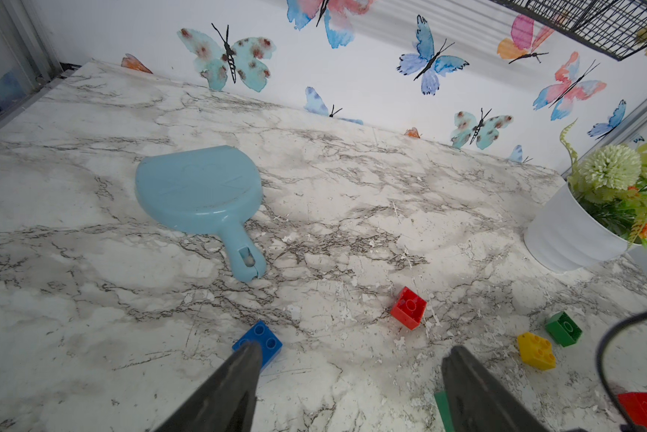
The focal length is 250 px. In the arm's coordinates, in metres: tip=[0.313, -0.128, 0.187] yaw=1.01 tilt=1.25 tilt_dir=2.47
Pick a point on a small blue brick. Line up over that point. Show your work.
Small blue brick: pixel (273, 349)
Spot straight below the gripper: (285, 417)
Error right in the image ~ -0.022 m
Error up in the image ~ 0.043 m
Image right, in the arm's axes = (cos(yaw), sin(yaw)) = (cos(1.01), sin(1.01)) = (0.532, 0.847)
Image up, in the arm's axes = (-sin(yaw), cos(yaw)) = (-0.847, 0.532)
Move = error right * image right + error up * image up = -0.022 * (0.532, 0.847) + 0.043 * (-0.847, 0.532) = (-0.048, 0.004) m
New position = tip + move = (0.313, -0.128) + (-0.048, 0.004) = (0.265, -0.124) m
Distance to move = sqrt((-0.048)**2 + 0.004**2) = 0.048 m
Lined up before the move (within 0.02 m)? 0.048 >= 0.02, so no
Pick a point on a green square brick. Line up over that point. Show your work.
Green square brick: pixel (561, 327)
Spot straight below the gripper: (285, 417)
Error right in the image ~ 0.350 m
Error up in the image ~ 0.101 m
Image right, in the arm's axes = (cos(yaw), sin(yaw)) = (cos(1.01), sin(1.01)) = (0.532, 0.847)
Image up, in the arm's axes = (-sin(yaw), cos(yaw)) = (-0.847, 0.532)
Move = error right * image right + error up * image up = 0.350 * (0.532, 0.847) + 0.101 * (-0.847, 0.532) = (0.101, 0.350) m
New position = tip + move = (0.313, -0.128) + (0.101, 0.350) = (0.414, 0.222) m
Distance to move = sqrt(0.101**2 + 0.350**2) = 0.364 m
Lined up before the move (within 0.02 m)? 0.364 >= 0.02, so no
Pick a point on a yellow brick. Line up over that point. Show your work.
Yellow brick: pixel (536, 347)
Spot straight below the gripper: (285, 417)
Error right in the image ~ 0.297 m
Error up in the image ~ 0.073 m
Image right, in the arm's axes = (cos(yaw), sin(yaw)) = (cos(1.01), sin(1.01)) = (0.532, 0.847)
Image up, in the arm's axes = (-sin(yaw), cos(yaw)) = (-0.847, 0.532)
Move = error right * image right + error up * image up = 0.297 * (0.532, 0.847) + 0.073 * (-0.847, 0.532) = (0.096, 0.290) m
New position = tip + move = (0.313, -0.128) + (0.096, 0.290) = (0.409, 0.162) m
Distance to move = sqrt(0.096**2 + 0.290**2) = 0.305 m
Lined up before the move (within 0.02 m)? 0.305 >= 0.02, so no
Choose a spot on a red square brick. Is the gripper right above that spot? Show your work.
Red square brick: pixel (410, 306)
Spot straight below the gripper: (285, 417)
Error right in the image ~ 0.127 m
Error up in the image ~ 0.101 m
Image right, in the arm's axes = (cos(yaw), sin(yaw)) = (cos(1.01), sin(1.01)) = (0.532, 0.847)
Image up, in the arm's axes = (-sin(yaw), cos(yaw)) = (-0.847, 0.532)
Move = error right * image right + error up * image up = 0.127 * (0.532, 0.847) + 0.101 * (-0.847, 0.532) = (-0.018, 0.161) m
New position = tip + move = (0.313, -0.128) + (-0.018, 0.161) = (0.295, 0.033) m
Distance to move = sqrt((-0.018)**2 + 0.161**2) = 0.162 m
Lined up (within 0.02 m)? 0.162 >= 0.02, so no
